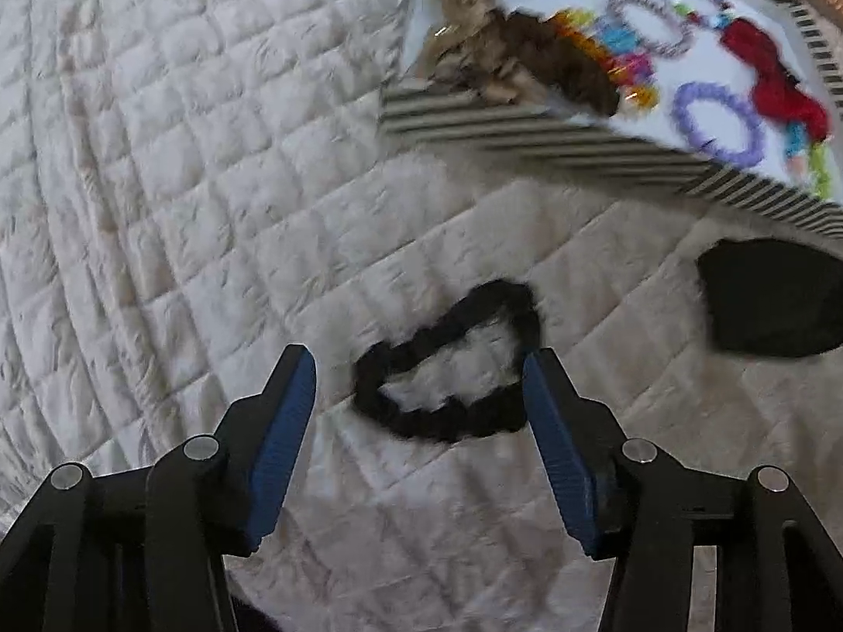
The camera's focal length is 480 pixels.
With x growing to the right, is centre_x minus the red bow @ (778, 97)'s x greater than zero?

no

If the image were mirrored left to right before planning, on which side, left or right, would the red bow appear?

left

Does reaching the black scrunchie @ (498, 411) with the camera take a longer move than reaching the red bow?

no

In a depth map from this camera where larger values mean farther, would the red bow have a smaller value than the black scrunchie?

no

